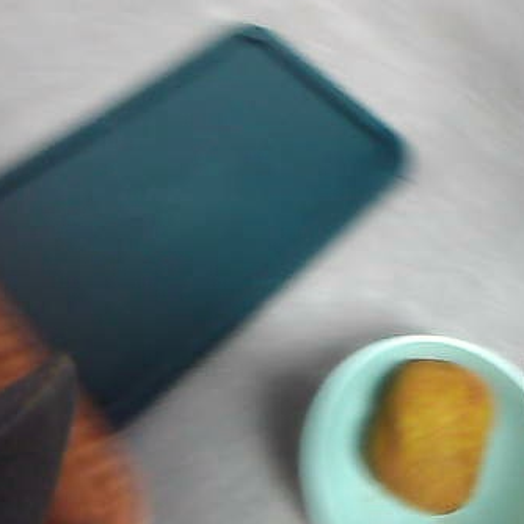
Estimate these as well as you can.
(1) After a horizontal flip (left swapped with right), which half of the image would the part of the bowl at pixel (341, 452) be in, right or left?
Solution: left
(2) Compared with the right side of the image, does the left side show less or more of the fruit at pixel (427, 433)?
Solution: less
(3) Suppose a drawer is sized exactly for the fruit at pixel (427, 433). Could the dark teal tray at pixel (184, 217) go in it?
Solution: no
